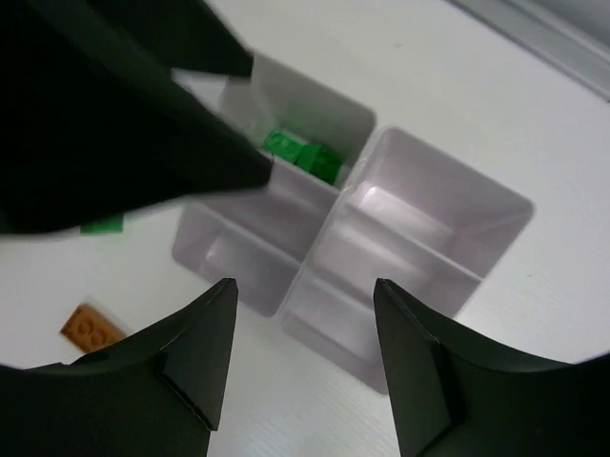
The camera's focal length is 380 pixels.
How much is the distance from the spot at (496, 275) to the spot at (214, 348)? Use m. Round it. Approx. 0.28 m.
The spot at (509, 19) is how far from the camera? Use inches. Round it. Approx. 14 in.
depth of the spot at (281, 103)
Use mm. Approx. 279 mm.
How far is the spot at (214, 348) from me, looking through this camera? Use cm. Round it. Approx. 11 cm.
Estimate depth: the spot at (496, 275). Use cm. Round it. Approx. 32 cm.
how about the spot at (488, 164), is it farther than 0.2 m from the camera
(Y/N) Y.
